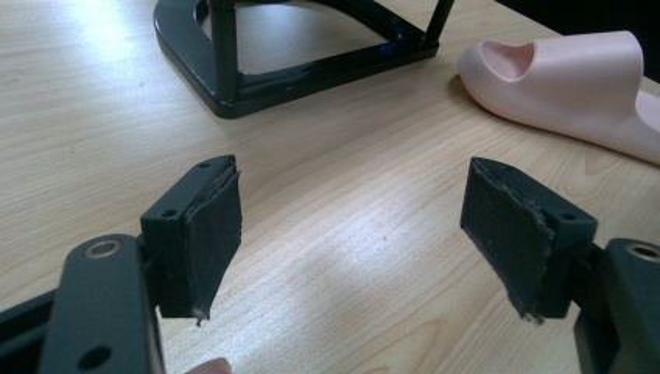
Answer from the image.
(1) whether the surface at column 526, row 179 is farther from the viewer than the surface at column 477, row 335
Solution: No.
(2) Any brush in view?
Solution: No.
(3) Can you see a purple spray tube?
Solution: No.
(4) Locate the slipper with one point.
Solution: column 576, row 86
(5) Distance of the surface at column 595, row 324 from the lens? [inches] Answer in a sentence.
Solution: Looking through the camera, the surface at column 595, row 324 is about 2.6 inches away.
